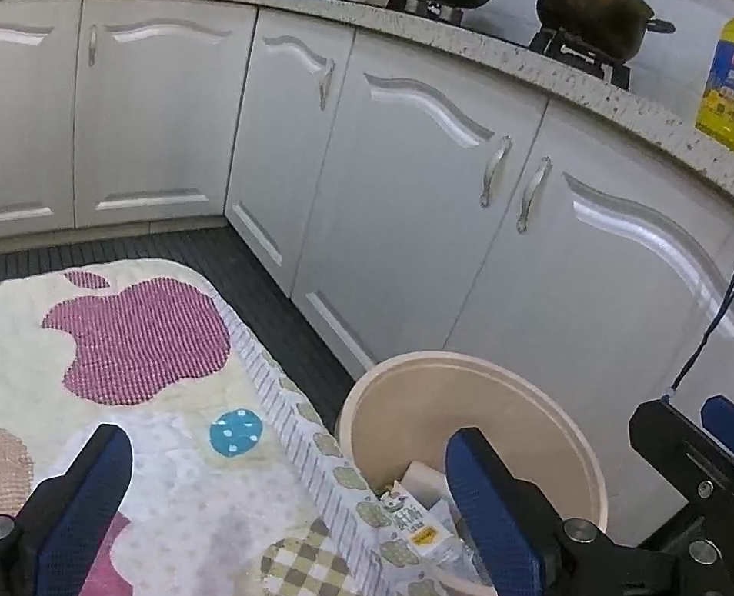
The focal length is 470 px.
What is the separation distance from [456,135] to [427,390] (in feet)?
1.316

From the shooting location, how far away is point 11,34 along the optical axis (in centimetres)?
74.2

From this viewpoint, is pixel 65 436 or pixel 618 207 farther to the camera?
pixel 618 207

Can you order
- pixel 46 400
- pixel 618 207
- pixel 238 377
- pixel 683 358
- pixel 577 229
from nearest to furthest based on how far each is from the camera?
pixel 46 400
pixel 238 377
pixel 683 358
pixel 618 207
pixel 577 229

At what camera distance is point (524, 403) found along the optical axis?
0.484 m

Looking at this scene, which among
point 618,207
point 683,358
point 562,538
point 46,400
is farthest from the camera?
point 618,207

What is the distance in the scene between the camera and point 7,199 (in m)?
0.975

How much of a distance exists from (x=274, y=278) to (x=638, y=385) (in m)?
0.918

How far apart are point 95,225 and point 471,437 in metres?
1.360

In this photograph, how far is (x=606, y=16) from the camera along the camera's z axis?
0.655 metres

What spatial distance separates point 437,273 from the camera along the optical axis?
0.767 metres

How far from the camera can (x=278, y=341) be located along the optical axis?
1.088 m

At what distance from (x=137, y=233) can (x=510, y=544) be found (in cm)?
141.1

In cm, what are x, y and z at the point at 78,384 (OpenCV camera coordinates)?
(-17.0, 5.1, 24.1)

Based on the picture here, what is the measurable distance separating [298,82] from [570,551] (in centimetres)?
108.7

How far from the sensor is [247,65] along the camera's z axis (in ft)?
3.862

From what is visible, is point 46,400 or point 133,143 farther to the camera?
point 133,143

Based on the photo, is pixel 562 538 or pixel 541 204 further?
pixel 541 204

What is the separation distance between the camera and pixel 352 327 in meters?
0.973

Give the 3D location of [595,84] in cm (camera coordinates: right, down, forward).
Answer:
(27.9, -24.8, 47.3)

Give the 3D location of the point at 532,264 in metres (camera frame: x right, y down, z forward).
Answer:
(0.228, -0.047, 0.620)

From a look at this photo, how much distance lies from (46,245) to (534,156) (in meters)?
1.243

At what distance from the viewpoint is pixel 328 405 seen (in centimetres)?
96.5
